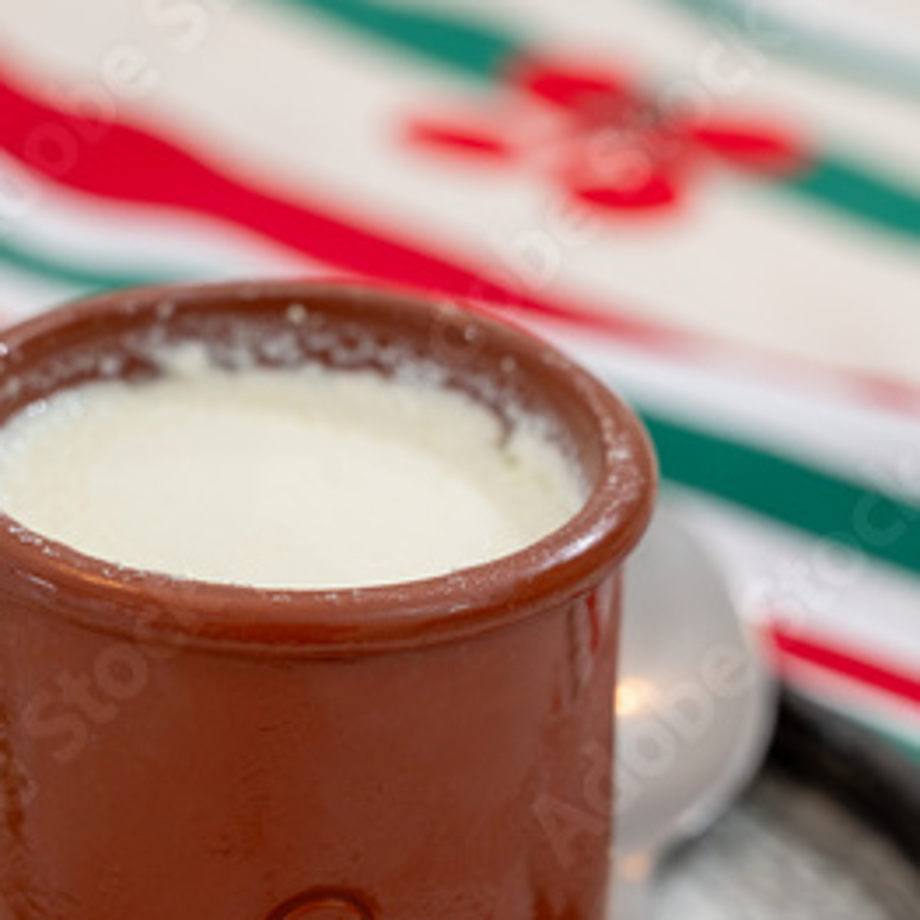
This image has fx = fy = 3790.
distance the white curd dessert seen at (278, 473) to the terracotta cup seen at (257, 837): 4.9 centimeters
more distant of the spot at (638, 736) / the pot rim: The spot at (638, 736)
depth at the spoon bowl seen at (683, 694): 45.0 centimeters
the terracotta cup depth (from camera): 35.7 centimeters
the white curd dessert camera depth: 39.1 centimeters
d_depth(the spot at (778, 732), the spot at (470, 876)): 8.2 centimeters
